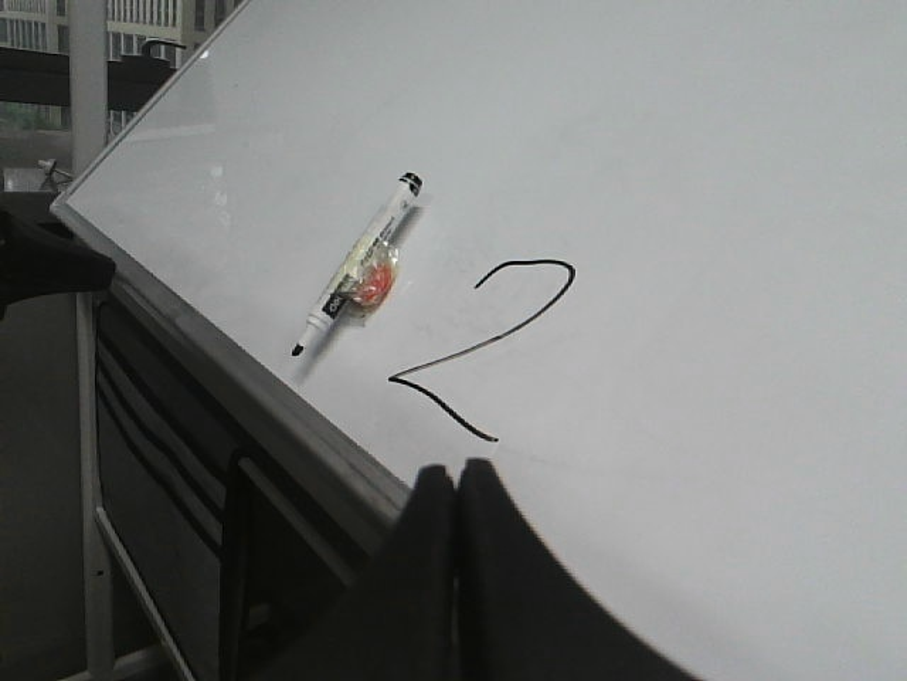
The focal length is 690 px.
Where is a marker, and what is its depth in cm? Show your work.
Pixel: (389, 219)
Endpoints: (295, 355), (415, 176)
Apparent span = sqrt((415 - 295)**2 + (355 - 176)**2) = 216 px
Actual span ~ 13.5 cm
Depth = focal length * actual span / apparent span = 690 * 13.5 / 216 = 43.1 cm
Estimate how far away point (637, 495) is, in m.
0.288
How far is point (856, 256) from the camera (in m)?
0.298
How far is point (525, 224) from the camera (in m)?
0.407
